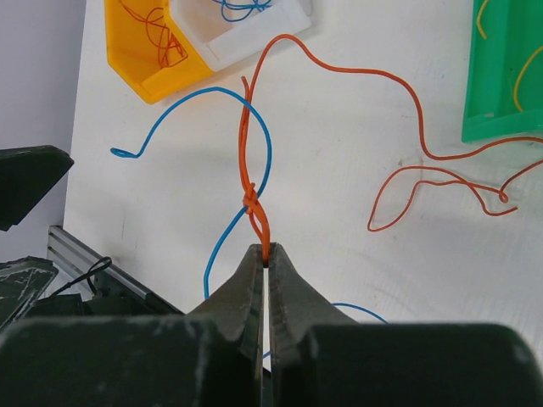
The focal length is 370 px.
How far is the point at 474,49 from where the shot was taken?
228 millimetres

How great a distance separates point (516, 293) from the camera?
243mm

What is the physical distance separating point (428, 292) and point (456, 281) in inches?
0.86

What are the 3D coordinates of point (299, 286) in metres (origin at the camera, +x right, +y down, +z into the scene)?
(0.007, 0.022, 0.096)

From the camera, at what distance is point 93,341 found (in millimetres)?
32

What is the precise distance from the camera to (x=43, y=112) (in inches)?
25.77

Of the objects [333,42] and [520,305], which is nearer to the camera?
[520,305]

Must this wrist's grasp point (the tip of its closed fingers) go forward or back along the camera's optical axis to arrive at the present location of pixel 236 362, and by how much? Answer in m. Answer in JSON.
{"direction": "back", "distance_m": 0.104}

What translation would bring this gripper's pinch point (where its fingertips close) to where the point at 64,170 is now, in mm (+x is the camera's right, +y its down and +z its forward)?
(-120, -38, 66)

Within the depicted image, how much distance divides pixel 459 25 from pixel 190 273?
372mm

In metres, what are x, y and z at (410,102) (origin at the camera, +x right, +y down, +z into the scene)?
(0.108, -0.079, 0.287)

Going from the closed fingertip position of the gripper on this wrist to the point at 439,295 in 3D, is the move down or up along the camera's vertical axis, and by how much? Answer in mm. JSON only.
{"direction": "down", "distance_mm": 50}

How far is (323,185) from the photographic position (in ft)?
1.10

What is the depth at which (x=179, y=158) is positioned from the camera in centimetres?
46.6

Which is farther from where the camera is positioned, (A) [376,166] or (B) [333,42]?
(B) [333,42]

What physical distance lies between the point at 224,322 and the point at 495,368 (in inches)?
2.03

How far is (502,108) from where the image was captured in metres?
0.21

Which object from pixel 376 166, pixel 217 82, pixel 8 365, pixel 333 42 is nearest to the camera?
pixel 8 365

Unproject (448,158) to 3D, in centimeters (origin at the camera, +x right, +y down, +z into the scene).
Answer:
(13.0, -3.3, 26.9)

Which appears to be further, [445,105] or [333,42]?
[333,42]

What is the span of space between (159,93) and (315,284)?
28.8 cm

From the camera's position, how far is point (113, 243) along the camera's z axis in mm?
571

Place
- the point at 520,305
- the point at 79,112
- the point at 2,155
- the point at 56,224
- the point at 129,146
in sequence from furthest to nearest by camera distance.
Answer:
1. the point at 56,224
2. the point at 79,112
3. the point at 129,146
4. the point at 520,305
5. the point at 2,155

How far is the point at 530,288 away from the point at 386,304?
0.330 ft

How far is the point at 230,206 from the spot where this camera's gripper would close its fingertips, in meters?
0.26

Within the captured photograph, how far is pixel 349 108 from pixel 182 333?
0.31m

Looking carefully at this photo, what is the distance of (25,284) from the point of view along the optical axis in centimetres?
15.5
